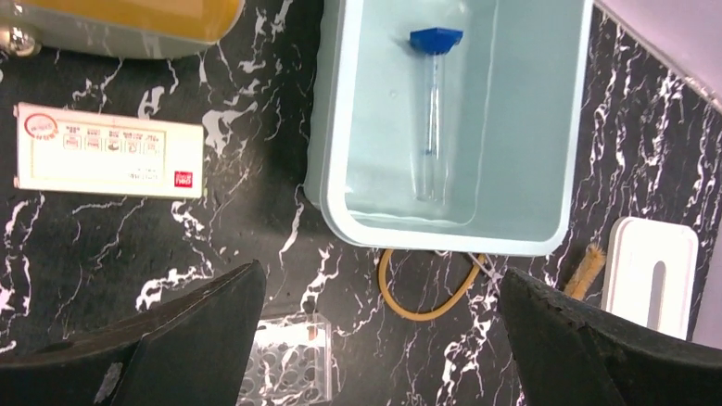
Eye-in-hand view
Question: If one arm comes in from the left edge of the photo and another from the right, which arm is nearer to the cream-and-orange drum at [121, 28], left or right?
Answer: Left

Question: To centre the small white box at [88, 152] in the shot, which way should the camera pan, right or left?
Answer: Left

